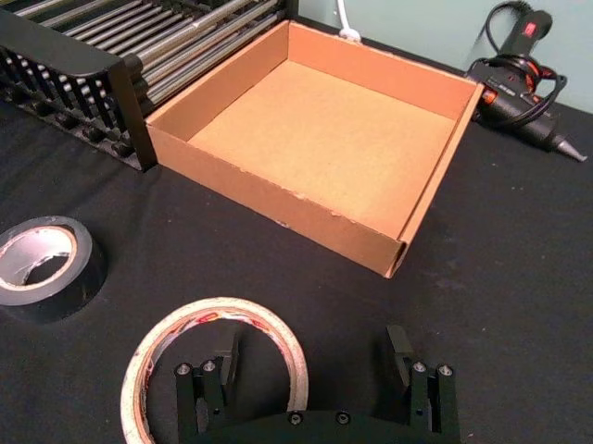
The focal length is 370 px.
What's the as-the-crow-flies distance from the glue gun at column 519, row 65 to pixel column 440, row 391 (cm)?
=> 29.7 cm
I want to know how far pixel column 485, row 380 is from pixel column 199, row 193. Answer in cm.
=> 21.9 cm
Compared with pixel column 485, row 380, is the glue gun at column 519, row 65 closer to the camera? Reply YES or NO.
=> NO
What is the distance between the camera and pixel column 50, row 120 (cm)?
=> 30.6 cm
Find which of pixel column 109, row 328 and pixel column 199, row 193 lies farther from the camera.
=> pixel column 199, row 193
